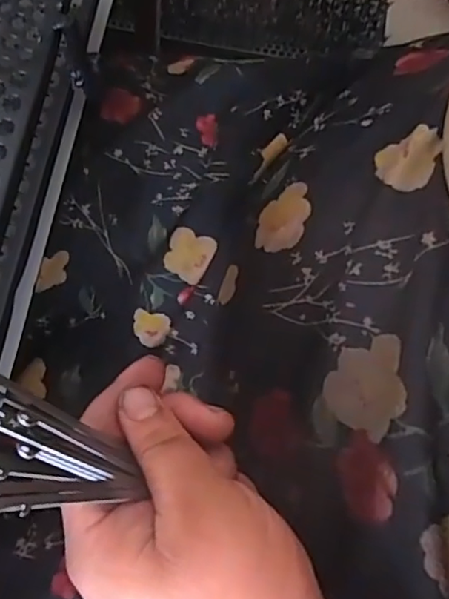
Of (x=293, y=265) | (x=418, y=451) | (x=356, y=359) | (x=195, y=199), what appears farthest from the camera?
(x=195, y=199)

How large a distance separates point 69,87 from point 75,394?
0.198 metres

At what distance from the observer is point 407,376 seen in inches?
8.70

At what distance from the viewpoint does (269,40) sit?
85.4cm

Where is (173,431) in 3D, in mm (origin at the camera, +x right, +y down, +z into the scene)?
(-20, 48, 213)

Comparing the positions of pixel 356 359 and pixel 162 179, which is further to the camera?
pixel 162 179

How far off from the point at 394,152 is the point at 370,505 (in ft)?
0.482

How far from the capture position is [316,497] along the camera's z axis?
0.778ft

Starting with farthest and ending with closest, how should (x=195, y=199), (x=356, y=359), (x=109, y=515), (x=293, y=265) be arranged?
1. (x=195, y=199)
2. (x=293, y=265)
3. (x=356, y=359)
4. (x=109, y=515)

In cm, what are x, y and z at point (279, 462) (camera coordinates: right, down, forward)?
(2.1, 6.7, 24.8)

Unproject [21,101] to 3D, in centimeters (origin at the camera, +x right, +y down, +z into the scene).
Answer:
(-8.9, -8.7, 23.7)

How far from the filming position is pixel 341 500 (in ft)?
0.762

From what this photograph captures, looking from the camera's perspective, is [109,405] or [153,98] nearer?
[109,405]

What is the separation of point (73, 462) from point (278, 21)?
797 millimetres

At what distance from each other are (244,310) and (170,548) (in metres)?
0.133

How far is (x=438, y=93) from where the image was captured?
0.918 feet

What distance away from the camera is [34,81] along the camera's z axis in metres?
0.242

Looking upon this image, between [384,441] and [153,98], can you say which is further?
[153,98]

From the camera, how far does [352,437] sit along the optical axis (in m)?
0.235

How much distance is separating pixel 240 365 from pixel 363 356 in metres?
0.061

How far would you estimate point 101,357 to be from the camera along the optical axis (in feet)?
1.271

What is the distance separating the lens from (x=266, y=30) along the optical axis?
844 mm

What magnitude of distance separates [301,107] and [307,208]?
105 mm
